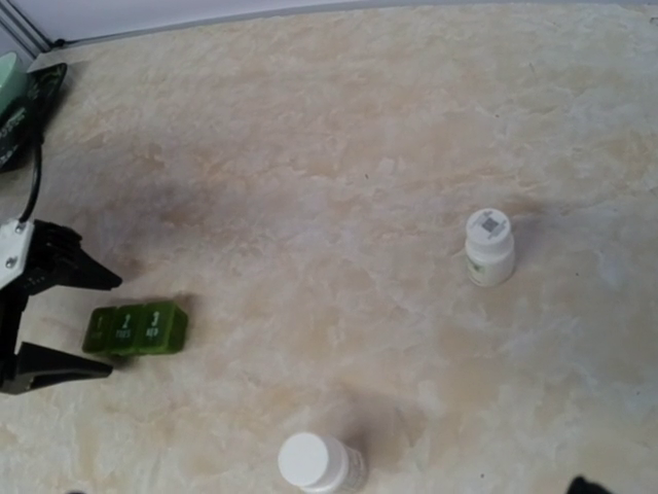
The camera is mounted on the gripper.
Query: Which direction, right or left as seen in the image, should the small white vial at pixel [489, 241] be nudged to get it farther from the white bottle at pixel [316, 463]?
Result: Right.
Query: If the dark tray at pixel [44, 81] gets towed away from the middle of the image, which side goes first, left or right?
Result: Left.
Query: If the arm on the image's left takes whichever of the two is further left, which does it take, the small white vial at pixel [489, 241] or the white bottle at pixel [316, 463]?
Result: The white bottle.
